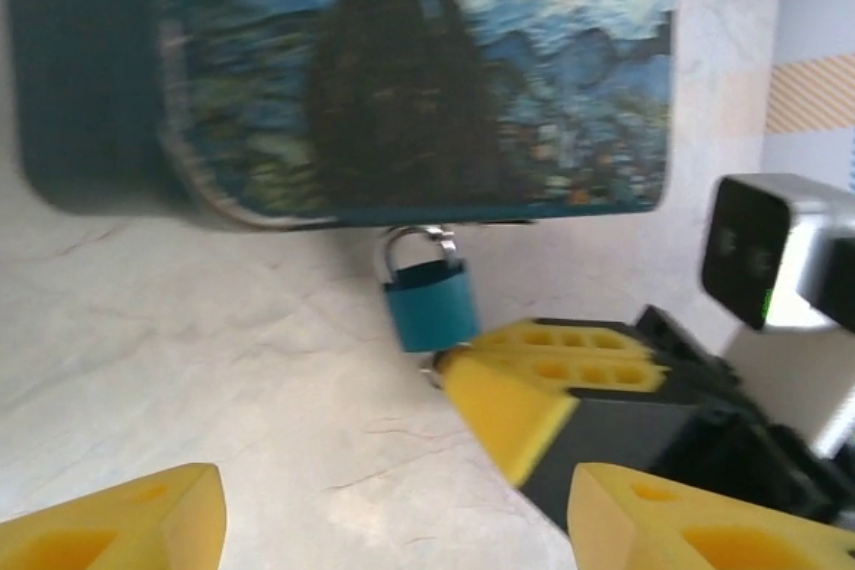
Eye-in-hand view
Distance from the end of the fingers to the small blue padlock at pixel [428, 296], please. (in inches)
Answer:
3 in.
